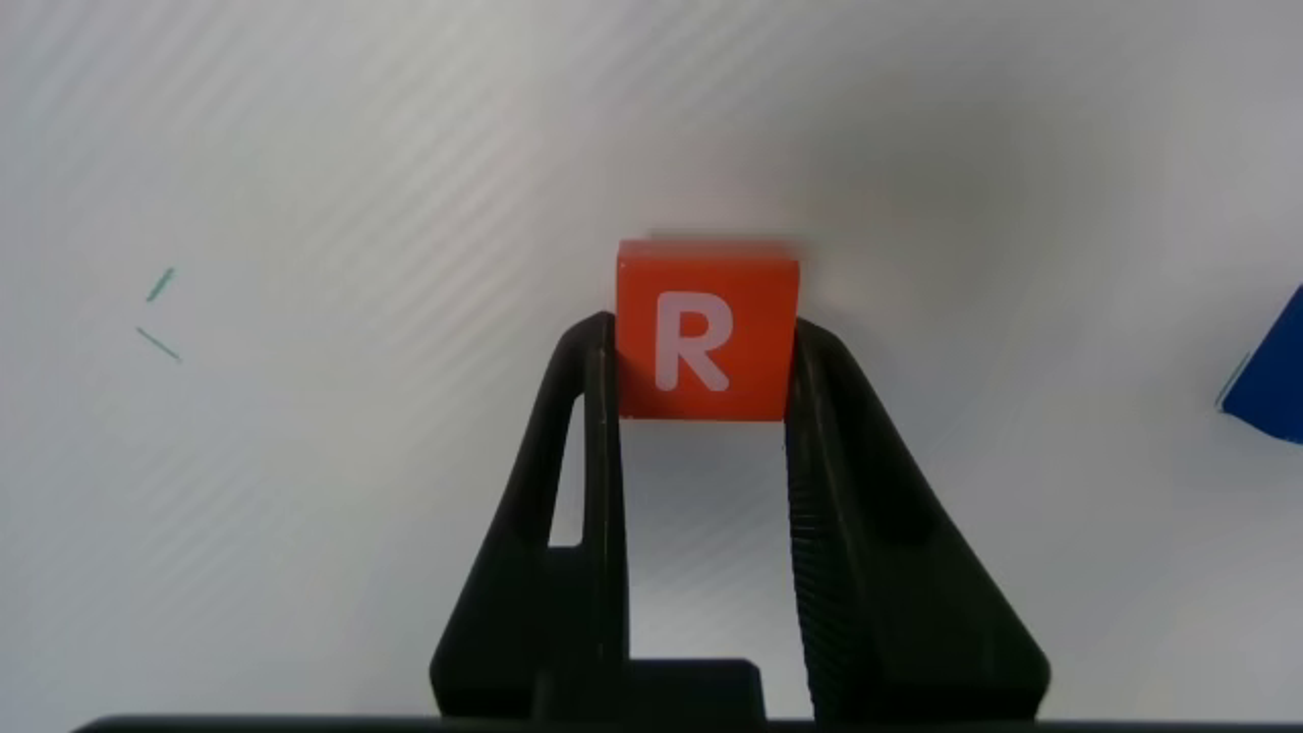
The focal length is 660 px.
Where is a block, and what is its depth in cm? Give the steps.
Pixel: (703, 292)
Edge pixels: (617, 330), (792, 330)
Size in the image = 792 - 617 = 175 px
Physical size: about 2.9 cm
Distance from the camera = focal length * physical size / size in the image = 660 * 2.9 / 175 = 10.9 cm
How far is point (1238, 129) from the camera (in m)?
0.12
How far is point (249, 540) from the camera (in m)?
0.16
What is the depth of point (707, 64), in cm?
11.8
